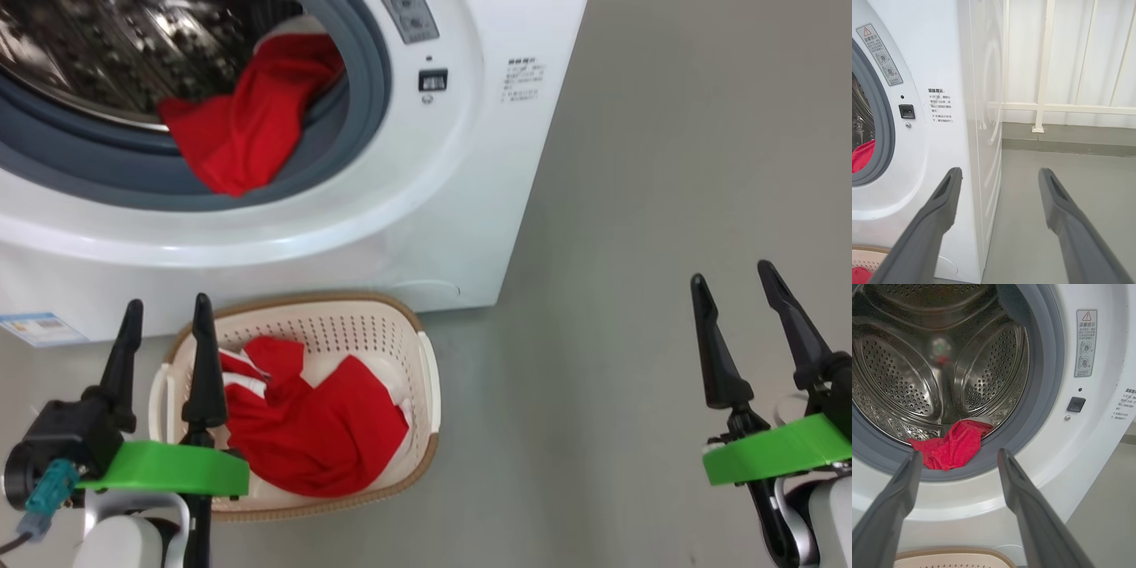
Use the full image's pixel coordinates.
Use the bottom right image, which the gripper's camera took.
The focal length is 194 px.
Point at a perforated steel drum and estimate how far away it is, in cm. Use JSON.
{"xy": [898, 375], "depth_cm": 57.3}
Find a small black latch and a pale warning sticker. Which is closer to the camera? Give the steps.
Small black latch: at (1076, 404), depth: about 27.3 cm
Pale warning sticker: at (1085, 343), depth: about 23.1 cm
Compare the depths: 23.1 < 27.3
Closer to the camera: pale warning sticker
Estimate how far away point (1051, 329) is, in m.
0.22
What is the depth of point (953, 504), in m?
0.35
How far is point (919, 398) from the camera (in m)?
0.61
